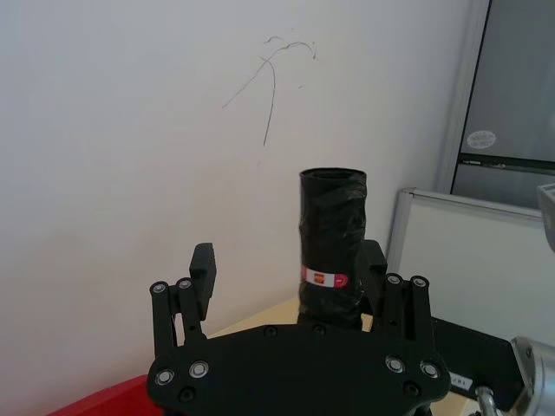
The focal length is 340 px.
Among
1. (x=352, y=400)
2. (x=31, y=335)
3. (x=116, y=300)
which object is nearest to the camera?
(x=352, y=400)

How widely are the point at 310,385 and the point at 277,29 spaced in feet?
1.258

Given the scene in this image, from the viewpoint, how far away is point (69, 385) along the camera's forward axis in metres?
0.327

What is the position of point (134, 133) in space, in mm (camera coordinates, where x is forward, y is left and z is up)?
(309, 129, 69)

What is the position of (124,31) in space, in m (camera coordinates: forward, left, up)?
(0.278, 0.125, 0.146)

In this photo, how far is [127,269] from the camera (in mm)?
344

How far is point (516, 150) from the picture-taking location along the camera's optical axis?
2.883ft

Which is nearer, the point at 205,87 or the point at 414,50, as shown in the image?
the point at 205,87

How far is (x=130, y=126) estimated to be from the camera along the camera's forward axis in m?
0.305

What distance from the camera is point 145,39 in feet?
0.955

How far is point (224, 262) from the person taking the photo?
43.8cm

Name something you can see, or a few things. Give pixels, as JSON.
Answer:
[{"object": "bag", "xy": [332, 252]}]

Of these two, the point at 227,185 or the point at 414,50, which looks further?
the point at 414,50

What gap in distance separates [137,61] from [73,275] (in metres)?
0.198

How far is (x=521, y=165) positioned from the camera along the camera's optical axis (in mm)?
878

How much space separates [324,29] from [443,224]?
529 mm

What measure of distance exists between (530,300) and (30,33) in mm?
882

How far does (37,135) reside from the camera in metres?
0.258
